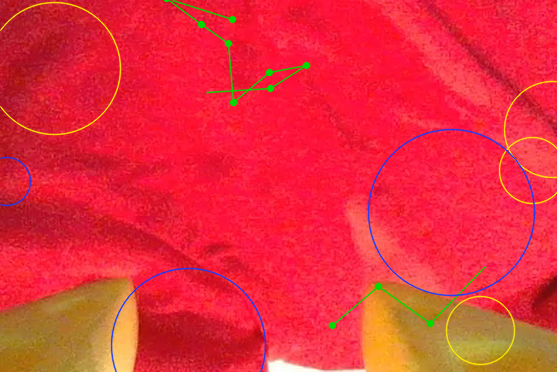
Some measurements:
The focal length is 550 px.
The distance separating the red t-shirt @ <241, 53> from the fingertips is 3 inches.
